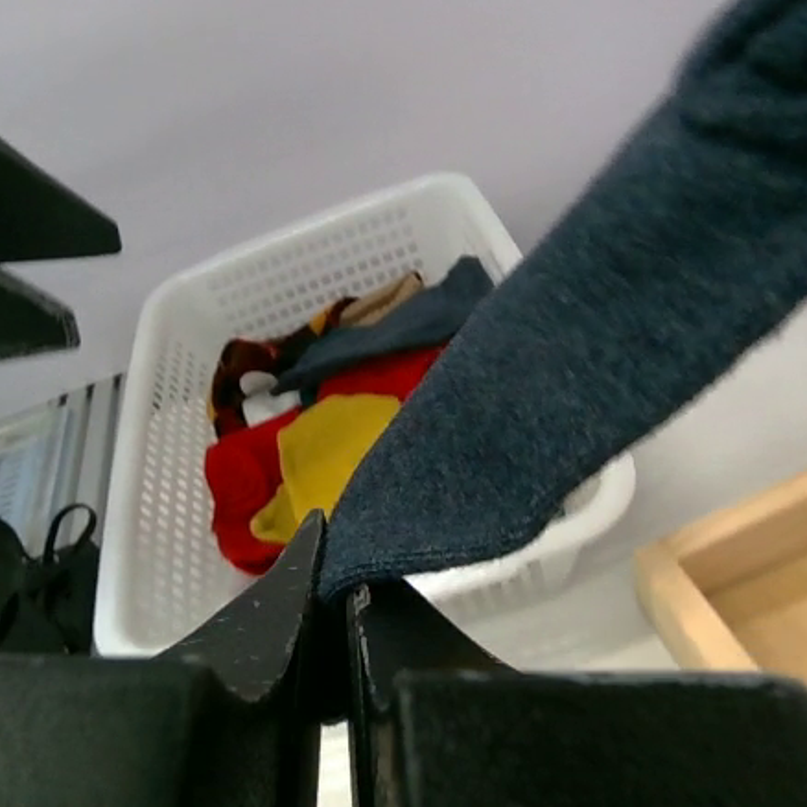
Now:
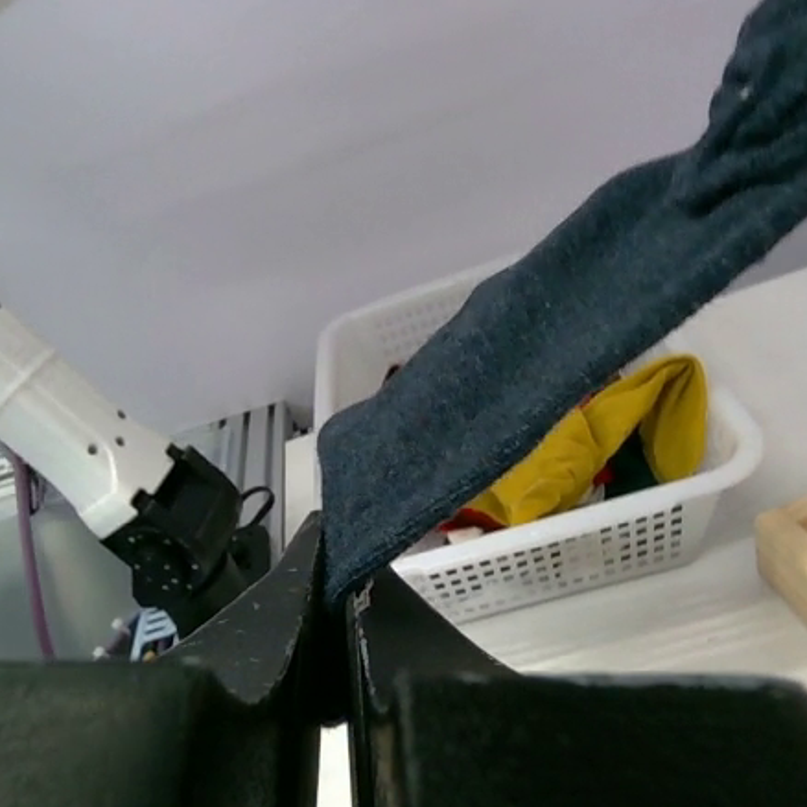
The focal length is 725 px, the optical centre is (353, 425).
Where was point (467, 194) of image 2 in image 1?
[315, 116]
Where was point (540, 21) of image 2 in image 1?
out of view
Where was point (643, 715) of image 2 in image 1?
on the gripper
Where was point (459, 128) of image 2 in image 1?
[296, 31]
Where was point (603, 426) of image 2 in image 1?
hidden
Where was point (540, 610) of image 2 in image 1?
hidden
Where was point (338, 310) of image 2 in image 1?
[177, 263]
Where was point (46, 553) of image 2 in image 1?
out of view
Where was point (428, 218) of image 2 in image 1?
[271, 147]
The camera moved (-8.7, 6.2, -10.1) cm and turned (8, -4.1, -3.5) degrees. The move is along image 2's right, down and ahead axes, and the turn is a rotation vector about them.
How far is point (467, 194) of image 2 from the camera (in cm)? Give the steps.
Same point in image 1: (315, 116)
Lens distortion: small
Without the rotation = (315, 116) rotated by (-8, 4.1, 3.5) degrees = (383, 230)
Shift in x = 383 - 467 = -84 px
Pixels from centre = 383 - 353 = 30 px
Depth = (focal length × move right - pixels from centre × move ahead) / shift = (725 × (-8.7) - 30 × (-10.1)) / (-84) = (-6307.5 - (-303)) / (-84) = -6004.5 / (-84) = 71.5 cm
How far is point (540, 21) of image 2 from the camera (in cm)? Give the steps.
Same point in image 1: out of view, so can't triangulate
Estimated depth ≈ 62.5 cm
